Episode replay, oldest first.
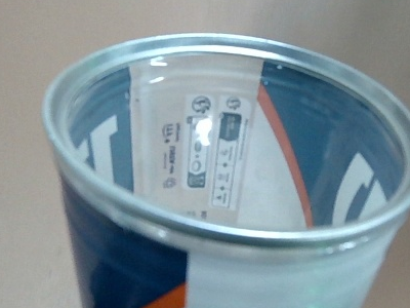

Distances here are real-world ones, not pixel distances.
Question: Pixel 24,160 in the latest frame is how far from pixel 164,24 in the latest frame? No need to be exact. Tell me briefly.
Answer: Roughly 0.15 metres in a straight line.

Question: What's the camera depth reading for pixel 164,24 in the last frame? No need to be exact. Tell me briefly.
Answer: Roughly 0.32 metres.

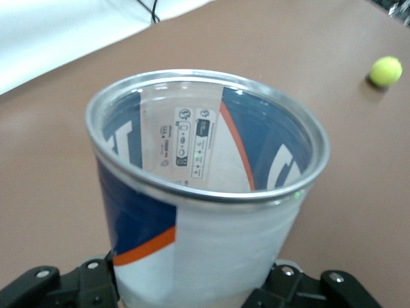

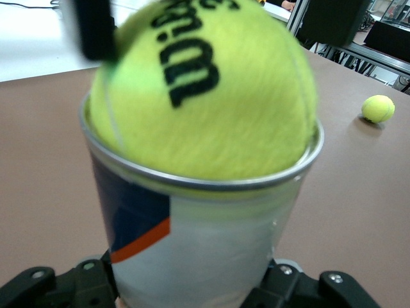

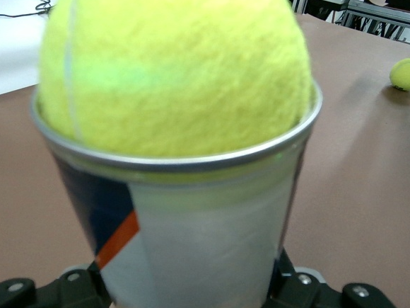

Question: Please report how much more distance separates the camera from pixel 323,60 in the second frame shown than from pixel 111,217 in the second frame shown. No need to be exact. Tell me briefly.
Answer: I'd say 0.56 metres.

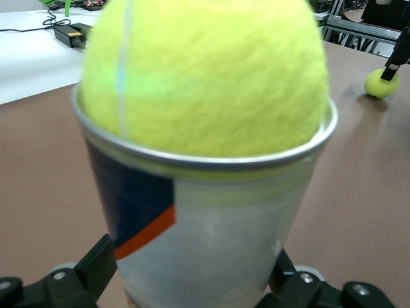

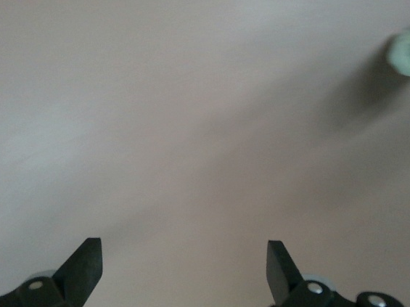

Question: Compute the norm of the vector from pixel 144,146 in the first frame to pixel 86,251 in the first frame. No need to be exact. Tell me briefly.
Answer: Approximately 0.07 metres.

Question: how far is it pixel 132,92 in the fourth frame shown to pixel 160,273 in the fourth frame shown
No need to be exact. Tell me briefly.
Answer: It's about 0.06 metres.

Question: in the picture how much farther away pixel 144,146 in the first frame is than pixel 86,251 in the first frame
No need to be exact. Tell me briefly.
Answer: Close to 0.06 metres.

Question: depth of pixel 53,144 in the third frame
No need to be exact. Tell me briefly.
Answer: Close to 0.33 metres.

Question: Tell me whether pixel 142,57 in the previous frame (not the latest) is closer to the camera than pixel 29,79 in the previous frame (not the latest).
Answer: Yes

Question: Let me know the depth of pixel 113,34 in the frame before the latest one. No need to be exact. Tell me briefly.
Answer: About 0.06 metres.

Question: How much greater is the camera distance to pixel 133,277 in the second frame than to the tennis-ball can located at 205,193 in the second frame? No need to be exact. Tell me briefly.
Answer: Roughly 0.03 metres farther from the camera.

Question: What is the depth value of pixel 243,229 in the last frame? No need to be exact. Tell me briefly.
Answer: 0.45 metres from the camera.

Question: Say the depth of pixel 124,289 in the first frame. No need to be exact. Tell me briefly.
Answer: Estimated at 0.08 metres.

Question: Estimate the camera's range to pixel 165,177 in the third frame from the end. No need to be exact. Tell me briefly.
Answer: 0.07 metres, roughly.

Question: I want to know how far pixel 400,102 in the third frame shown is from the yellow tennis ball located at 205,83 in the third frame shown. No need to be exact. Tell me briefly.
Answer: Somewhere around 0.95 metres.

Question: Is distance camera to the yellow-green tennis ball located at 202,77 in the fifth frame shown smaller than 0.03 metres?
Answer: No

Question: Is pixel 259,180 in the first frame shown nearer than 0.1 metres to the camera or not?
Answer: No

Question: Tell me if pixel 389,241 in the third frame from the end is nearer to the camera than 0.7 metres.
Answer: Yes

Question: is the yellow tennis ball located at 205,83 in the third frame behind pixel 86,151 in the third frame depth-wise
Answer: No

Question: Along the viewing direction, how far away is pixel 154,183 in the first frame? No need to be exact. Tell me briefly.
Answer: I'd estimate 0.16 metres.

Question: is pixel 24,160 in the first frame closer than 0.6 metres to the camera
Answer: Yes

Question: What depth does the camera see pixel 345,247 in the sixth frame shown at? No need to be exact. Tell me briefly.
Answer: Depth: 0.48 metres.

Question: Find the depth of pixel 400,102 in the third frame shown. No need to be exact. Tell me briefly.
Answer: About 0.77 metres from the camera.

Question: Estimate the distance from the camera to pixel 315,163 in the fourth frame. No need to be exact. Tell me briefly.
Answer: Depth: 0.37 metres.

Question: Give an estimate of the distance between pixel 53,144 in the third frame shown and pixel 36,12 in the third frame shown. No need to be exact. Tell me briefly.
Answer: Straight line: 0.60 metres.

